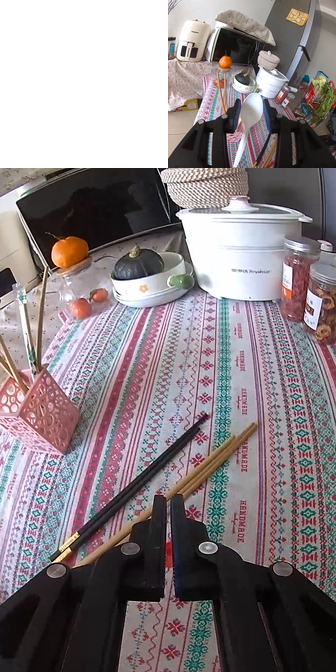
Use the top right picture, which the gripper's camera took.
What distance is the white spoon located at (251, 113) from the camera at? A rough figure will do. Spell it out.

One hundred twenty-six millimetres.

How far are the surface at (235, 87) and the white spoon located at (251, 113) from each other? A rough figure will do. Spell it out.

Three hundred ninety millimetres.

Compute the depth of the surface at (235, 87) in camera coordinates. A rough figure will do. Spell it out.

Five hundred millimetres.

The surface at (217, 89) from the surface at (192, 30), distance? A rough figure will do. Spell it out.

Four hundred twenty-seven millimetres.

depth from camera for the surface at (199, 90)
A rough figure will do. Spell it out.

Five hundred sixty-five millimetres.

